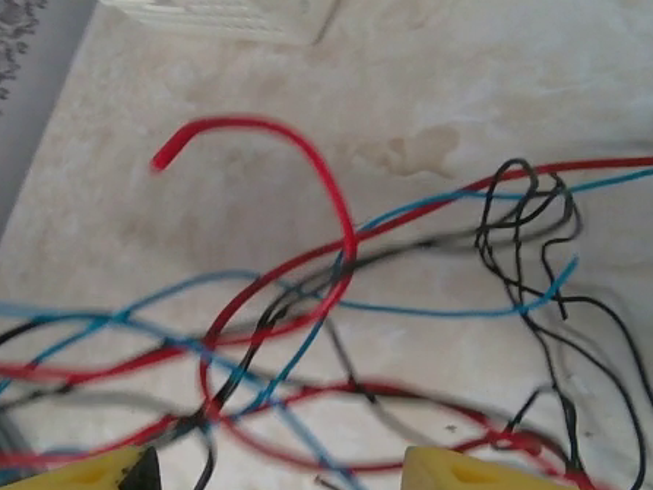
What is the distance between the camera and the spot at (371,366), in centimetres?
About 26.5 centimetres from the camera.
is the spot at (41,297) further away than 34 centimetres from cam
Yes.
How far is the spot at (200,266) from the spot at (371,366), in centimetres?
Approximately 15.1 centimetres.
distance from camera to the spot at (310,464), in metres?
Its depth is about 0.268 metres.
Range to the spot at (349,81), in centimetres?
33.4 centimetres.
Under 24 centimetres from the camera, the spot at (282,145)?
No.
